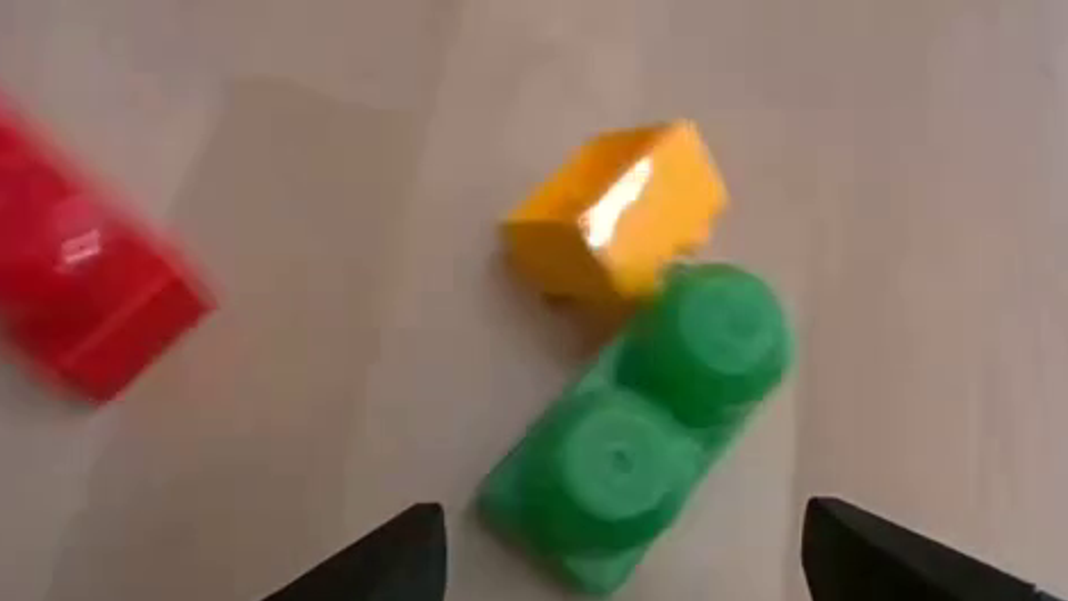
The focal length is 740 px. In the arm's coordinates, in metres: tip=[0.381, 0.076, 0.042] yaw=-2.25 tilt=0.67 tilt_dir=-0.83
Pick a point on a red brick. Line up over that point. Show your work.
Red brick: pixel (17, 228)
Going straight down, the gripper lands at: (611, 542)
Gap right in the image ≈ -0.095 m
Gap up in the image ≈ 0.046 m
Image right, in the arm's axes = (cos(yaw), sin(yaw)) = (cos(-2.25), sin(-2.25)) = (-0.628, -0.778)
Image up, in the arm's axes = (-sin(yaw), cos(yaw)) = (0.778, -0.628)
Move = gap right × image right + gap up × image up = -0.095 × (-0.628, -0.778) + 0.046 × (0.778, -0.628) = (0.095, 0.045) m
New position = tip + move = (0.381, 0.076) + (0.095, 0.045) = (0.476, 0.121) m
Distance to move = √(0.095² + 0.045²) = 0.105 m
Already lined up (within 0.02 m)? 0.105 ≥ 0.02, so no
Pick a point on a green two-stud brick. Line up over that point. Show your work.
Green two-stud brick: pixel (629, 431)
Going straight down, the gripper lands at: (611, 542)
Gap right in the image ≈ 0.003 m
Gap up in the image ≈ 0.018 m
Image right, in the arm's axes = (cos(yaw), sin(yaw)) = (cos(-2.25), sin(-2.25)) = (-0.628, -0.778)
Image up, in the arm's axes = (-sin(yaw), cos(yaw)) = (0.778, -0.628)
Move = gap right × image right + gap up × image up = 0.003 × (-0.628, -0.778) + 0.018 × (0.778, -0.628) = (0.012, -0.014) m
New position = tip + move = (0.381, 0.076) + (0.012, -0.014) = (0.393, 0.062) m
Distance to move = √(0.012² + (-0.014)²) = 0.018 m
Already lined up (within 0.02 m)? 0.018 < 0.02, so yes
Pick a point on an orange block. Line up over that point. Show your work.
Orange block: pixel (613, 210)
Going straight down, the gripper lands at: (611, 542)
Gap right in the image ≈ 0.001 m
Gap up in the image ≈ 0.060 m
Image right, in the arm's axes = (cos(yaw), sin(yaw)) = (cos(-2.25), sin(-2.25)) = (-0.628, -0.778)
Image up, in the arm's axes = (-sin(yaw), cos(yaw)) = (0.778, -0.628)
Move = gap right × image right + gap up × image up = 0.001 × (-0.628, -0.778) + 0.060 × (0.778, -0.628) = (0.046, -0.038) m
New position = tip + move = (0.381, 0.076) + (0.046, -0.038) = (0.427, 0.038) m
Distance to move = √(0.046² + (-0.038)²) = 0.060 m
Already lined up (within 0.02 m)? 0.060 ≥ 0.02, so no
